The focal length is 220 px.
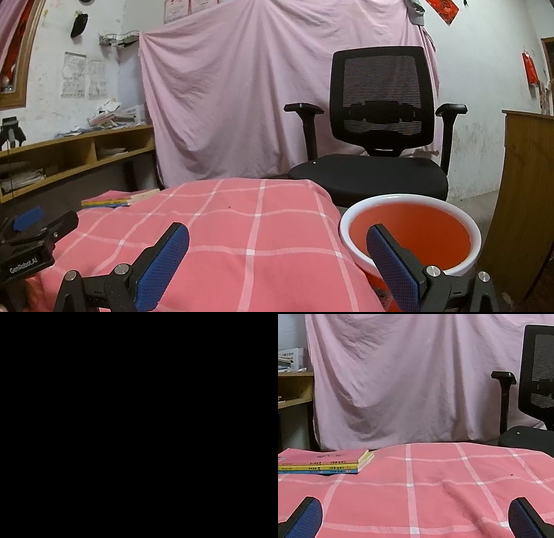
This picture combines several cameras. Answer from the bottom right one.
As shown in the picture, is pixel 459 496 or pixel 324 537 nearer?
pixel 324 537

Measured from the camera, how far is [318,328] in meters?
1.07

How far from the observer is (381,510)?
251 mm

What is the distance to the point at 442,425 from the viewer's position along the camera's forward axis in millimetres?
1192

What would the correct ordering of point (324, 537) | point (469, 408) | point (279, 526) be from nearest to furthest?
point (279, 526)
point (324, 537)
point (469, 408)

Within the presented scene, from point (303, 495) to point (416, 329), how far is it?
105.4cm

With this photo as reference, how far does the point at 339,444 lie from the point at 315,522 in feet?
3.79

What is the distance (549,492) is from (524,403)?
0.76 metres

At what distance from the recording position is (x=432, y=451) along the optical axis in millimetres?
460

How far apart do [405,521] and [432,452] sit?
0.24 m

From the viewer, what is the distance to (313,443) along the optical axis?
1.21m

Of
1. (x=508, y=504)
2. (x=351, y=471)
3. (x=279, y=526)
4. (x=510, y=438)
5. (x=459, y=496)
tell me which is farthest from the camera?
(x=510, y=438)

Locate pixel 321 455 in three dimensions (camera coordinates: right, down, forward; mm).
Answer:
(-194, 59, 430)

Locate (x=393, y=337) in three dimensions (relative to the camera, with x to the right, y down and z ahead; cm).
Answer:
(-11.6, -47.4, 112.0)

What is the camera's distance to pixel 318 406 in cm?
111.6

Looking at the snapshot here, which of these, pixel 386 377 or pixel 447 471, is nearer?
pixel 447 471

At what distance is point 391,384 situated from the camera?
1.16 metres

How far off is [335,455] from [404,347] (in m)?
0.85

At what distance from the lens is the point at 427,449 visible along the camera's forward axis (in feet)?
1.56

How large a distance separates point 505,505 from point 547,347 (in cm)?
91.8

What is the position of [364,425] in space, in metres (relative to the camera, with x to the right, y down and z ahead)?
(-0.280, -0.002, 1.193)

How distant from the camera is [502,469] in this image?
35.7 centimetres

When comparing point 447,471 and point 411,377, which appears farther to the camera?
point 411,377
